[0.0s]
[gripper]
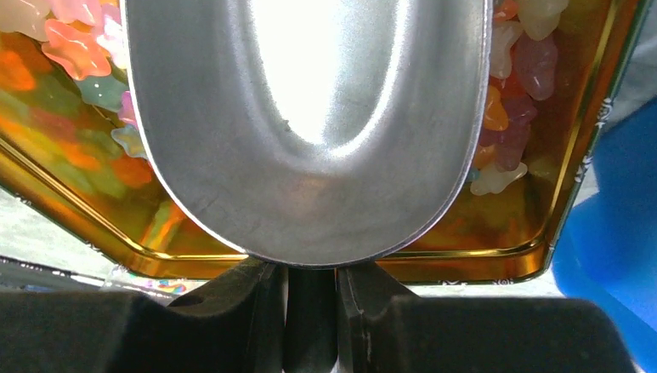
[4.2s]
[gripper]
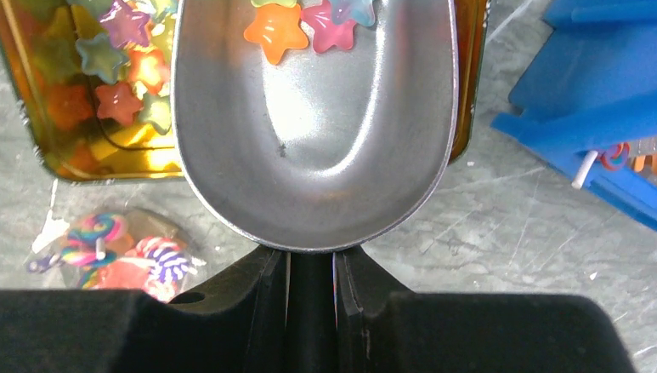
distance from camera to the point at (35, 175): 7.6 inches
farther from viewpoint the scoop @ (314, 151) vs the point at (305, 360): The scoop @ (314, 151)
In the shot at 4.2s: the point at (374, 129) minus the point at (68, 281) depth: -3.5 inches
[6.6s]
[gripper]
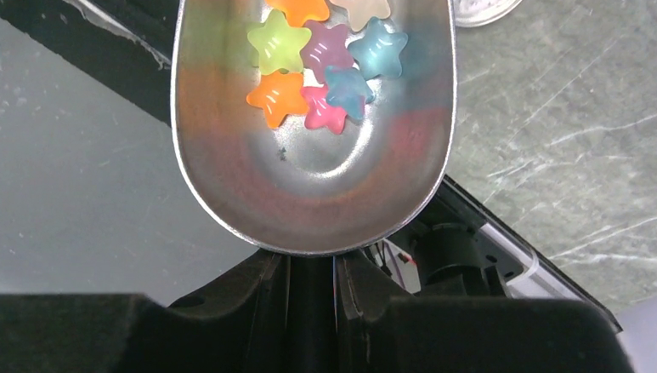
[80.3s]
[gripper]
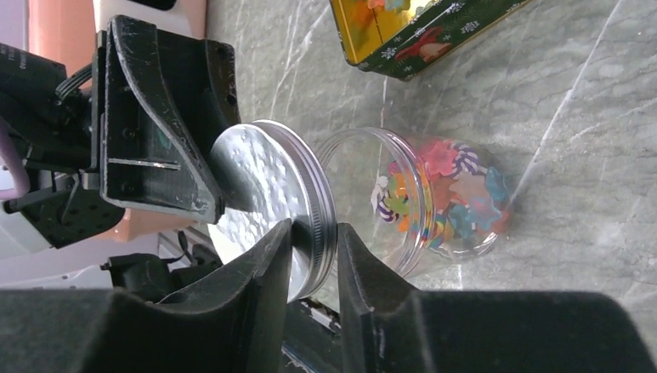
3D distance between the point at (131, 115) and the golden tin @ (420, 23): 6.9 inches
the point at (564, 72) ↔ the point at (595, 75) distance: 0.6 inches
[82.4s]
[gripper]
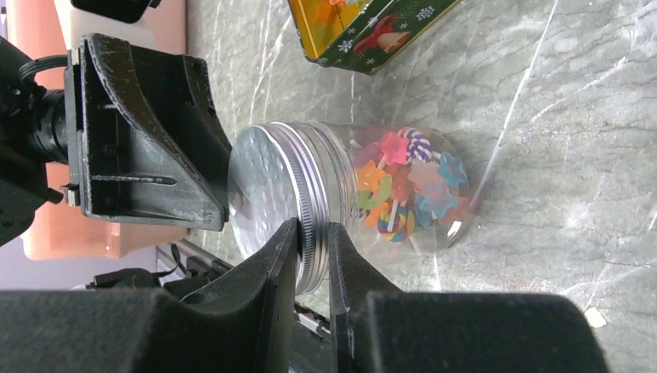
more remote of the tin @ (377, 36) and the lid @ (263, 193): The tin
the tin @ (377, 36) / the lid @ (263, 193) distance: 5.2 inches
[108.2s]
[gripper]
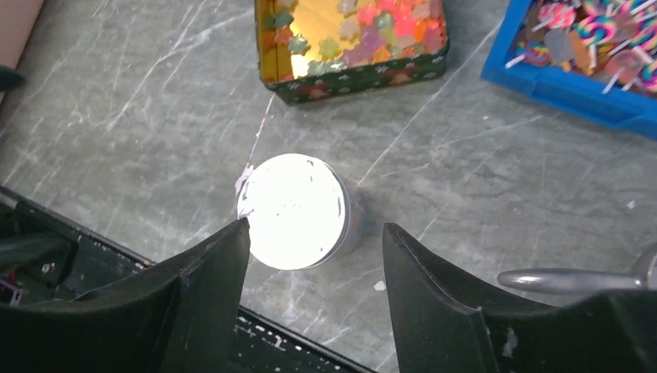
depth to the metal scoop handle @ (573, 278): 10.5 inches
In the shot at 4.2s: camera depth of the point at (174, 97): 4.1 inches
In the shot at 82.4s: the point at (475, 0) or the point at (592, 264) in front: The point at (592, 264)
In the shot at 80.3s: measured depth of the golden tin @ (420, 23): 8.5 inches
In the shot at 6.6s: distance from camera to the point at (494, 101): 12.0 inches
